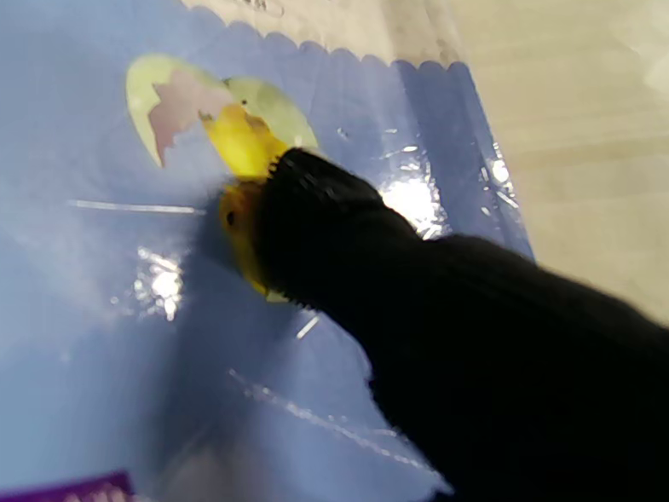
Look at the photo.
**What's the distance to point (x=593, y=130) from the camera position?**
Its depth is about 527 mm.

**Compute the depth of point (x=633, y=226) in camera coordinates.**
The camera is 506 mm from point (x=633, y=226).

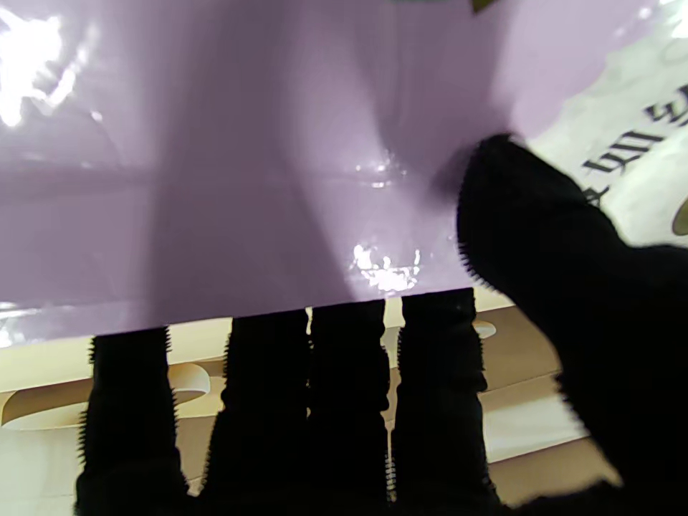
**What's the distance to point (x=72, y=399) from the camera position?**
Its depth is about 436 mm.

**Compute the depth of point (x=508, y=365) in camera coordinates.**
The camera is 512 mm from point (x=508, y=365).

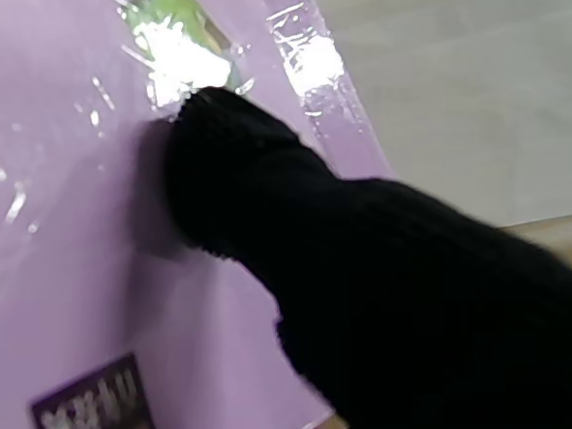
**What's the distance to point (x=90, y=279) from the camera position?**
Its depth is about 80 mm.

**Compute the depth of the purple cover seen at (x=11, y=128) in camera coordinates.**
The camera is 74 mm from the purple cover seen at (x=11, y=128).

